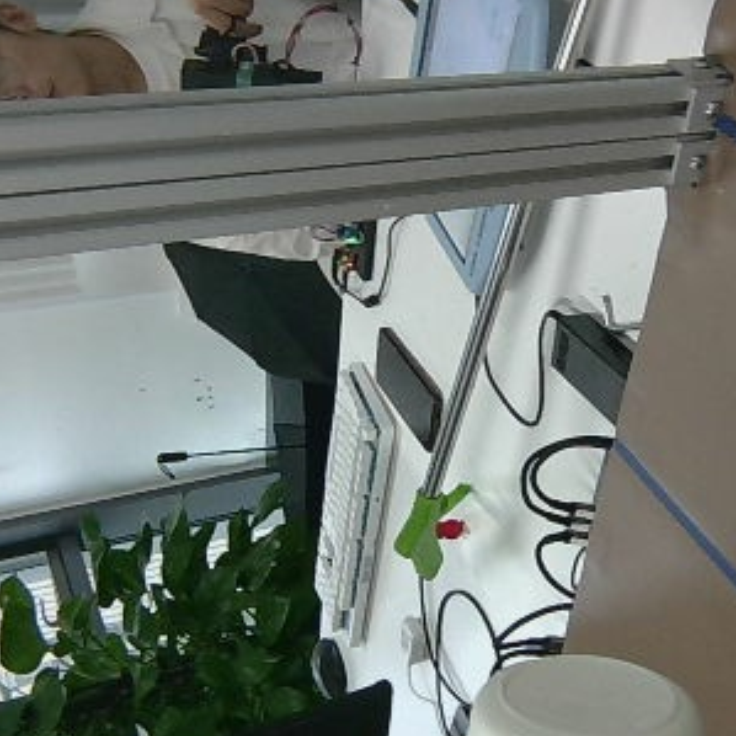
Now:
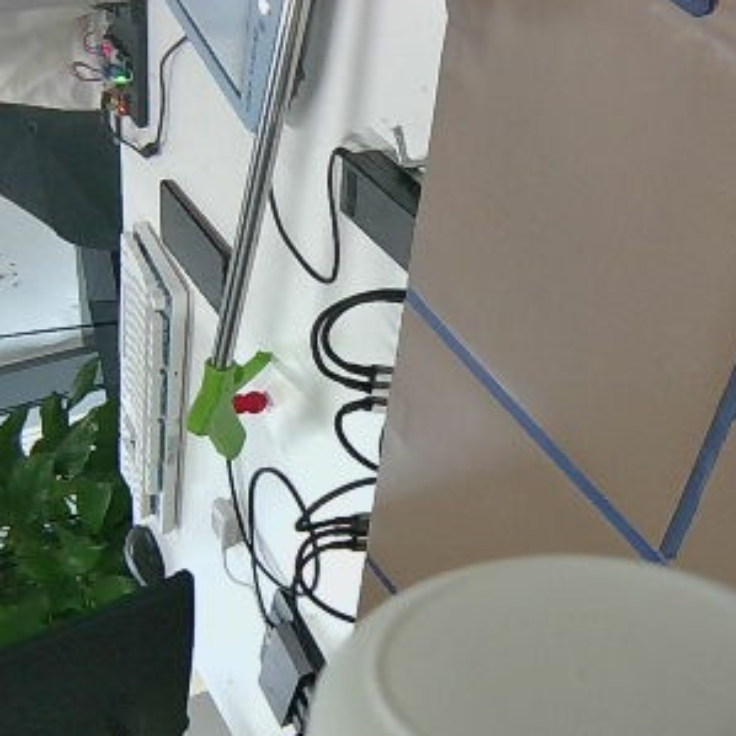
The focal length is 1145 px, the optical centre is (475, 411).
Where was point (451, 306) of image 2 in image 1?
[655, 455]
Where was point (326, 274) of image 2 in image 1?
[530, 418]
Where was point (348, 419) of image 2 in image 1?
[547, 549]
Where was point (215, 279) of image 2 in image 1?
[424, 417]
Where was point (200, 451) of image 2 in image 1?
[395, 571]
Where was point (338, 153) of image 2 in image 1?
[550, 315]
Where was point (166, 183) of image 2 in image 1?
[384, 330]
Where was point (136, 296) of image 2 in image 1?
[348, 428]
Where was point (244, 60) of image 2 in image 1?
[472, 233]
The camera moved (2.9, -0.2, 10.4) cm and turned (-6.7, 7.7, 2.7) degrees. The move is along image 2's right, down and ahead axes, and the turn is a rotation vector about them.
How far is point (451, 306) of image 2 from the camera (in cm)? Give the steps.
Match in image 1: (655, 455)
Lens distortion: small
With the camera's turn undone = (655, 455) rotated by (6.7, -7.7, -2.7) degrees = (499, 316)
Shift in x = 499 - 451 = 48 px
Pixels from centre = 499 - 475 = 24 px
Depth = (focal length * move right - pixels from centre * move ahead) / shift = (1145 * 2.9 - 24 * 10.4) / 48 = (3320.5 - 249.6) / 48 = 3070.9 / 48 = 64.0 cm
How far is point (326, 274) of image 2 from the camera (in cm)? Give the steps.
Match in image 1: (530, 418)
Lens distortion: small
With the camera's turn undone = (530, 418) rotated by (6.7, -7.7, -2.7) degrees = (373, 284)
Shift in x = 373 - 326 = 47 px
Pixels from centre = 373 - 475 = -102 px
Depth = (focal length * move right - pixels from centre * move ahead) / shift = (1145 * 2.9 - (-102) * 10.4) / 47 = (3320.5 - (-1060.8)) / 47 = 4381.3 / 47 = 93.2 cm
